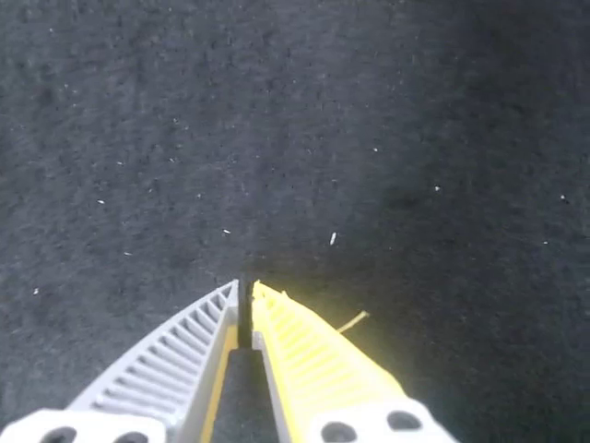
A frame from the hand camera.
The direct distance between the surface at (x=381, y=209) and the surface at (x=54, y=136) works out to 11.4 centimetres.
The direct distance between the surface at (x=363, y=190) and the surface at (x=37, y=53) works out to 12.5 centimetres.
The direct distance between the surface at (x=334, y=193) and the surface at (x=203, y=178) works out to 4.4 centimetres.
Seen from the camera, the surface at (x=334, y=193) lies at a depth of 13.6 centimetres.
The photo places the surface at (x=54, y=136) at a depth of 14.6 centimetres.
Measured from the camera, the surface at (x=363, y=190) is 13.6 centimetres away.
